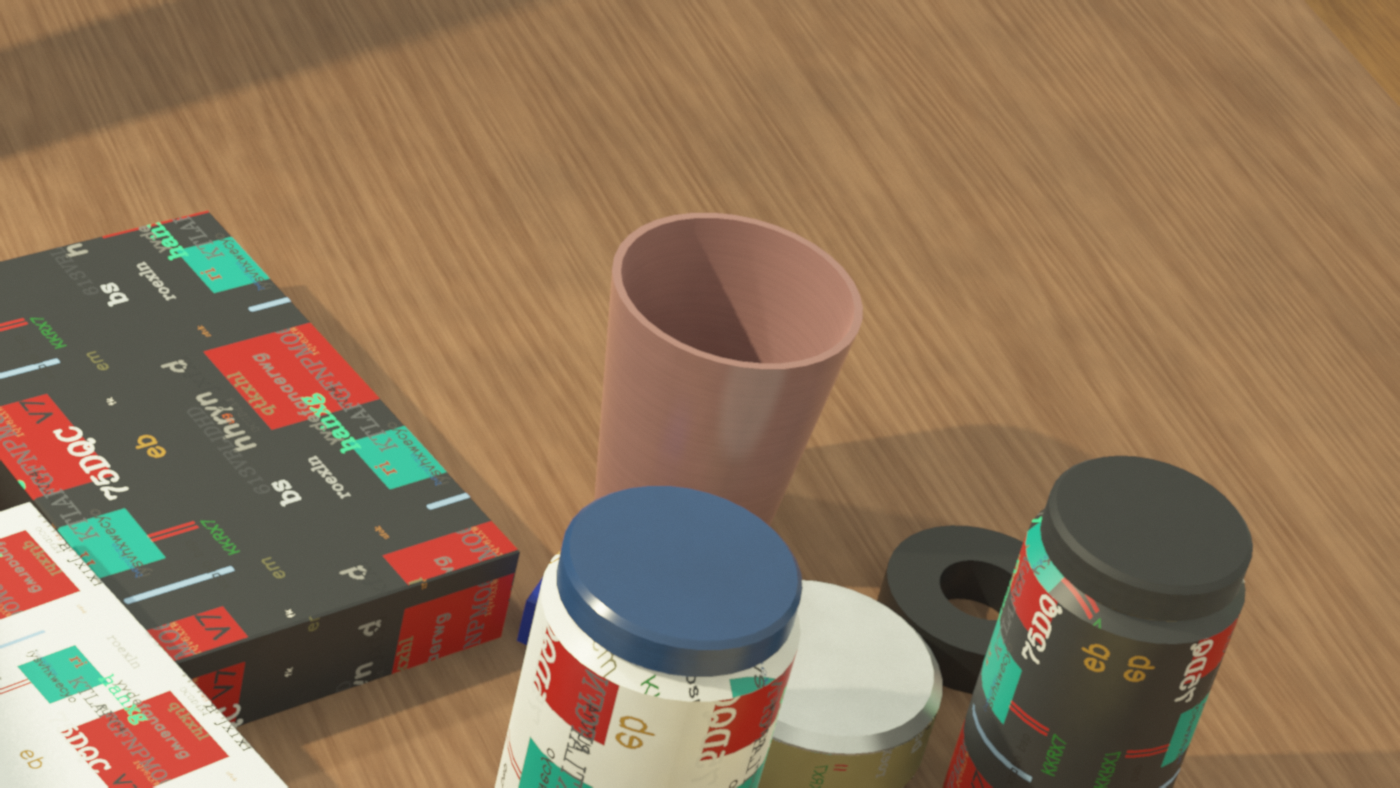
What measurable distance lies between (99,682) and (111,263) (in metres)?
0.242

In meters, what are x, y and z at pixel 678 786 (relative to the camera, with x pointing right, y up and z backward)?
(-0.007, -0.120, -1.123)

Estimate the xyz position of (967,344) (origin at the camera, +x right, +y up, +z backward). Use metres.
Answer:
(0.106, 0.020, -1.461)

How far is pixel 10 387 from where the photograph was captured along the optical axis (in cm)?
125.8

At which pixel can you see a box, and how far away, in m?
(233, 472), 1.246 m

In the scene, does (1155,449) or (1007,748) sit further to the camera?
(1155,449)

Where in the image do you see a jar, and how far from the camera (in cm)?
(656, 648), 109.2 cm

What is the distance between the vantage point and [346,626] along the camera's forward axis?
3.973 feet

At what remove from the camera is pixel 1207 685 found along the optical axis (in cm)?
117.4

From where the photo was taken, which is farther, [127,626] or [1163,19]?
[1163,19]

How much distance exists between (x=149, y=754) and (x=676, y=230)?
0.983 feet

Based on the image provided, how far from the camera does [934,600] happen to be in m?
1.302

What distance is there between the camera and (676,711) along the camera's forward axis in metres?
1.102

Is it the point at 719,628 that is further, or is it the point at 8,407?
the point at 8,407

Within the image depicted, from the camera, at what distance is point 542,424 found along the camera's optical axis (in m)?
1.367

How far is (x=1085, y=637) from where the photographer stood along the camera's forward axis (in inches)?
45.23

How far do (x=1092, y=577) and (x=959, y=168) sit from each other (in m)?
0.447

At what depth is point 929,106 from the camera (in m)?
1.594
